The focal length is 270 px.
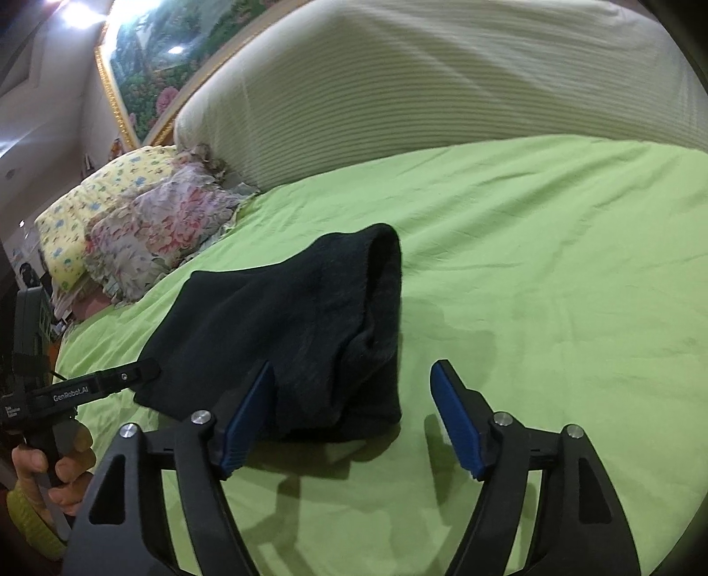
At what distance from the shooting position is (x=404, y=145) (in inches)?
15.19

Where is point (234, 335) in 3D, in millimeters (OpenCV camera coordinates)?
(-83, 33, 183)

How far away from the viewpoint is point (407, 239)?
265 mm

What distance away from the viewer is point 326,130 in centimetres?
41.6

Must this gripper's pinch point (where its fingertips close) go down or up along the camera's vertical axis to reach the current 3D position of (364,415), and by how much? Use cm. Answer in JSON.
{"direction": "down", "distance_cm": 2.6}

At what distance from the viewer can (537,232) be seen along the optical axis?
0.197m

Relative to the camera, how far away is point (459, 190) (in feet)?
0.921

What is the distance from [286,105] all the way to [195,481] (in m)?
0.534

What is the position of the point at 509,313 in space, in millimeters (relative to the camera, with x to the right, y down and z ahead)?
(110, 17, 164)

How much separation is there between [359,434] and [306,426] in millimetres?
29

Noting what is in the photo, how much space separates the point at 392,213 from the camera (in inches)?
12.09

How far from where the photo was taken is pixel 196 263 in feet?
1.619

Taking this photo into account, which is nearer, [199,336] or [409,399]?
[409,399]

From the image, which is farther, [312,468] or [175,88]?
[175,88]

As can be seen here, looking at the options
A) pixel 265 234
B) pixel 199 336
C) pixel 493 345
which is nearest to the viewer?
pixel 493 345

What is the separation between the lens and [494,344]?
155 millimetres

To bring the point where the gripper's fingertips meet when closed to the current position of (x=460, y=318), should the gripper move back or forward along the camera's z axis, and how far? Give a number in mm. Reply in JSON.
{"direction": "forward", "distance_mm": 53}

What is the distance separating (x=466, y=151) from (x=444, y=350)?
29.9 centimetres

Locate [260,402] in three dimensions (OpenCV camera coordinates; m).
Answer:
(-0.036, 0.045, 0.097)

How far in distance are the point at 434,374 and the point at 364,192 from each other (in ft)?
1.003

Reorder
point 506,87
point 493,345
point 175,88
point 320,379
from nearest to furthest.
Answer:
point 320,379, point 493,345, point 506,87, point 175,88

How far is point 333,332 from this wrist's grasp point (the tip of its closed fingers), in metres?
0.019

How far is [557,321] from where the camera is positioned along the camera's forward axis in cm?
14.0

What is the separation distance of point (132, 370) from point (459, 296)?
0.896ft

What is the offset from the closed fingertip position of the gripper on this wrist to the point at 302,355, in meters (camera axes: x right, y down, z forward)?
(-0.026, -0.001, 0.011)

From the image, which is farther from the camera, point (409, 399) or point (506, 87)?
point (506, 87)

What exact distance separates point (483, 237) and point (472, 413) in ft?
0.627
